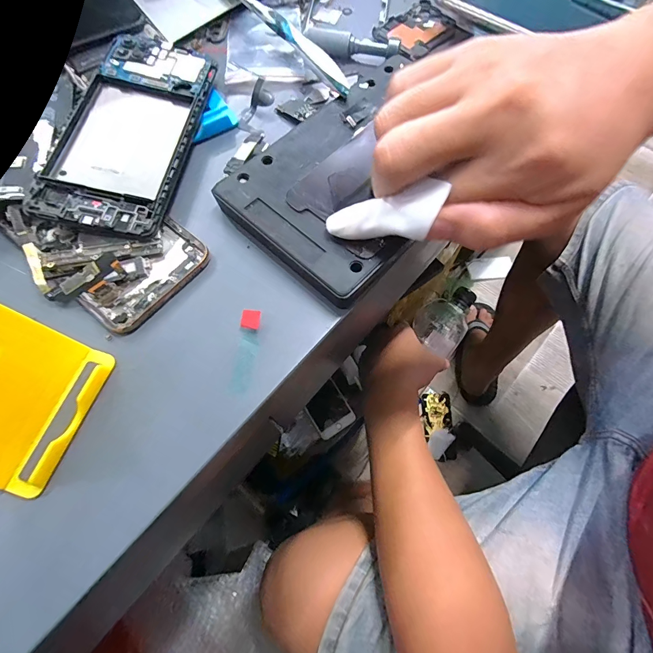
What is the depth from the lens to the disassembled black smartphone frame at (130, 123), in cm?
23.0
